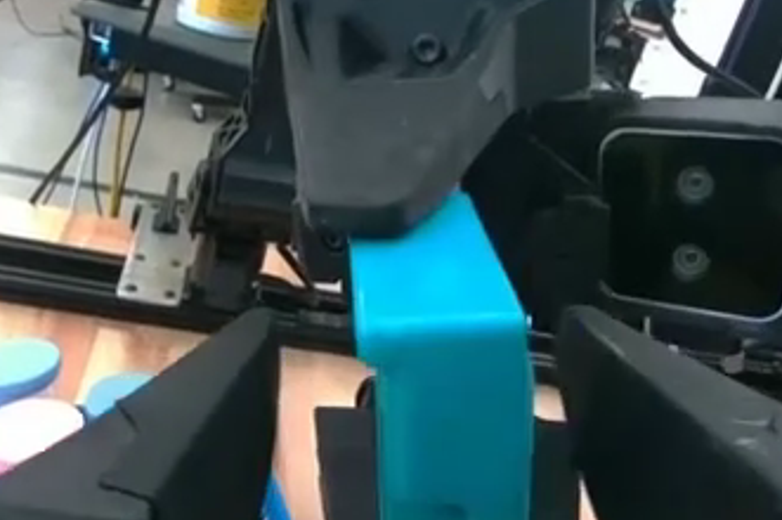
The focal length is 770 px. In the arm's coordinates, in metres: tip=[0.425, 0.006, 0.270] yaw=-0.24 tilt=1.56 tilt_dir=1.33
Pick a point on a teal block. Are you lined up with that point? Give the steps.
Teal block: pixel (435, 391)
Where the gripper would land if lowered straight down: (424, 336)
Gap right in the picture ≈ -0.004 m
Gap up in the picture ≈ -0.027 m
Picture right, in the arm's axes = (cos(yaw), sin(yaw)) = (cos(-0.24), sin(-0.24)) = (0.971, -0.238)
Picture up, in the arm's axes = (-sin(yaw), cos(yaw)) = (0.238, 0.971)
Move = gap right × picture right + gap up × picture up = -0.004 × (0.971, -0.238) + (-0.027) × (0.238, 0.971) = (-0.010, -0.025) m
New position = tip + move = (0.425, 0.006) + (-0.010, -0.025) = (0.415, -0.019) m
Length of the move = √((-0.010)² + (-0.025)²) = 0.027 m
Lined up (within 0.02 m)? 0.027 ≥ 0.02, so no
